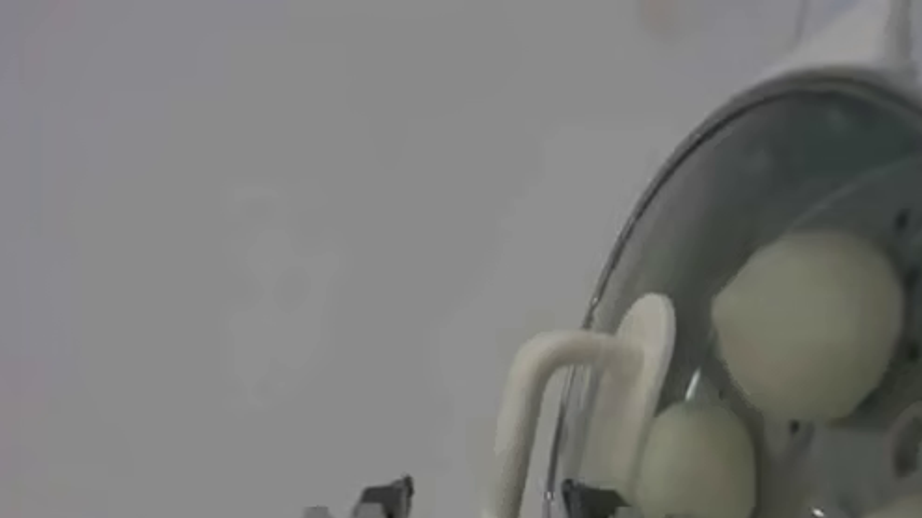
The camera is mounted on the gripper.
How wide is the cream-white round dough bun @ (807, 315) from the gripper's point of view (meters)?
Just about 0.075 meters.
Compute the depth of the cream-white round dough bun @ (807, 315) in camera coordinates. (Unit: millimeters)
236 millimeters from the camera.
